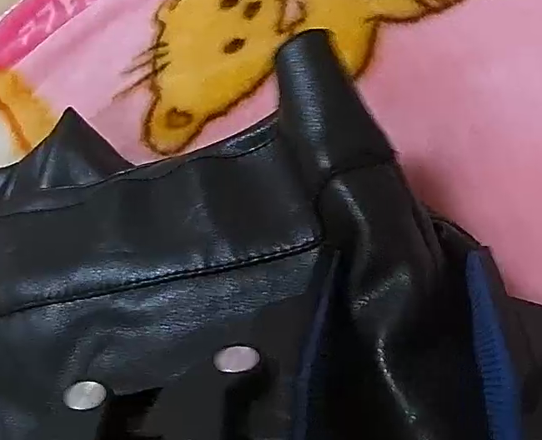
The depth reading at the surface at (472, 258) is 104 mm.
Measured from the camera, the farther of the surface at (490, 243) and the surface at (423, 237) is the surface at (490, 243).
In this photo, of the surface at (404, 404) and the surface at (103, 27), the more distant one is the surface at (103, 27).
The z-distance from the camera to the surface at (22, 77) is 378 mm.
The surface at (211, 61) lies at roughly 258 mm from the camera.
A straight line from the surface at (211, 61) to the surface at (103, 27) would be 143 mm long.
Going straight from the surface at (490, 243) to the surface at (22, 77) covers 381 mm.
